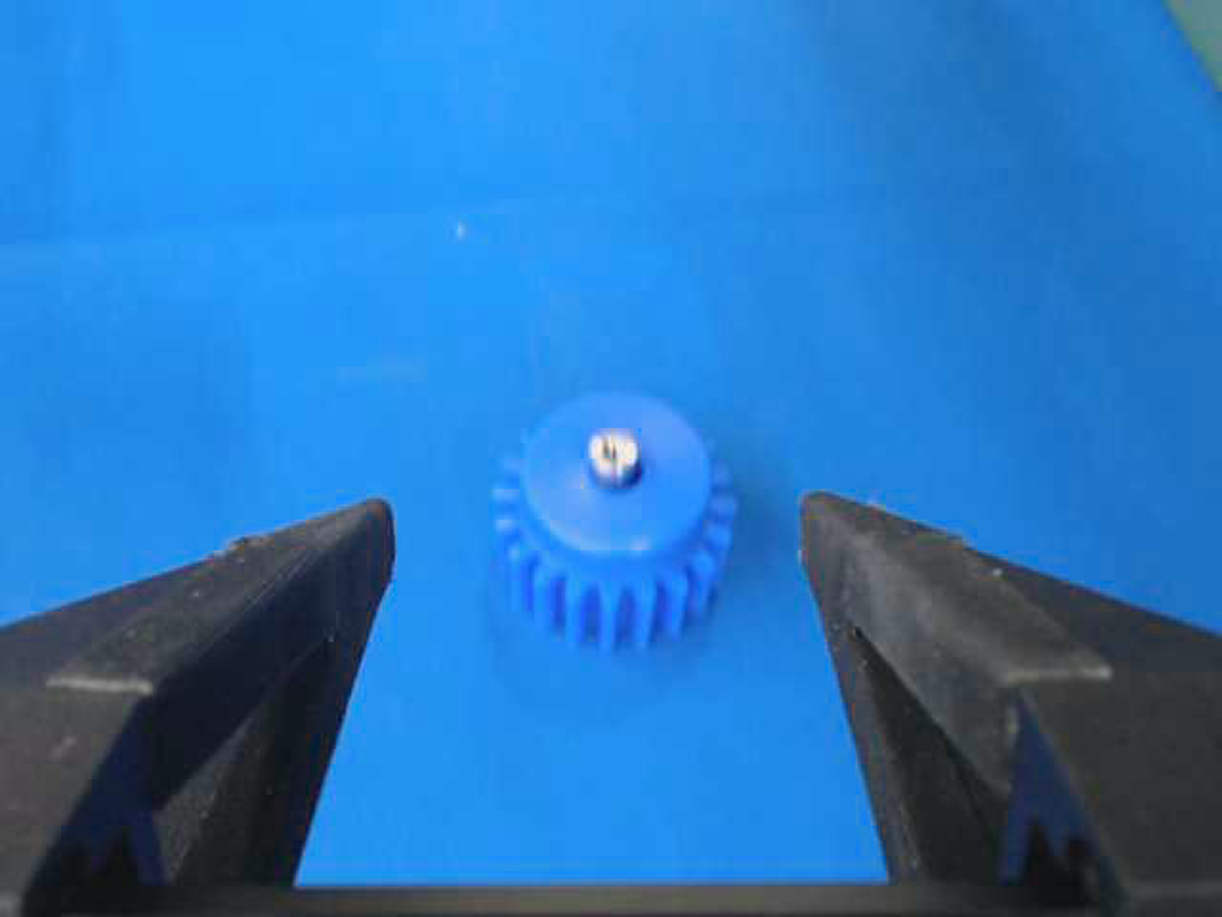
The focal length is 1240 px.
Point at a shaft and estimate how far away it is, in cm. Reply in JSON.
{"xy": [611, 453], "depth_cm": 30.9}
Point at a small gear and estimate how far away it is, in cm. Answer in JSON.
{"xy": [611, 522], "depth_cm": 30.5}
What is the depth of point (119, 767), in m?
0.080
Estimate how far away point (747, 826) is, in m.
0.309
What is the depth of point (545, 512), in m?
0.306
